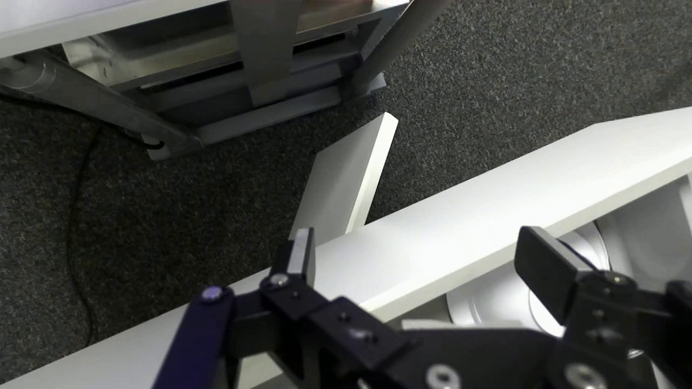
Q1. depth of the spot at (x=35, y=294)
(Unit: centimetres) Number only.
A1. 89.0

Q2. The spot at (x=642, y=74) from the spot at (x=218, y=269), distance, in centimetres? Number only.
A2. 145.2

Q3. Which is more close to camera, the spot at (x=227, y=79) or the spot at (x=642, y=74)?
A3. spot at (x=227, y=79)

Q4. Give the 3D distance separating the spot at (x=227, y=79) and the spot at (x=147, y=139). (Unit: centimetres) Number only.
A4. 22.8

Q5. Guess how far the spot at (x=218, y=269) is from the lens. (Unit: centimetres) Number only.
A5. 96.8

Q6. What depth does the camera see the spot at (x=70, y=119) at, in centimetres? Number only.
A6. 89.4

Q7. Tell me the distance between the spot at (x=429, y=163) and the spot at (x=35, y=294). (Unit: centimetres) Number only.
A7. 106.0

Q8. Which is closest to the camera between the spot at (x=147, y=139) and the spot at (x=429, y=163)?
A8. spot at (x=147, y=139)

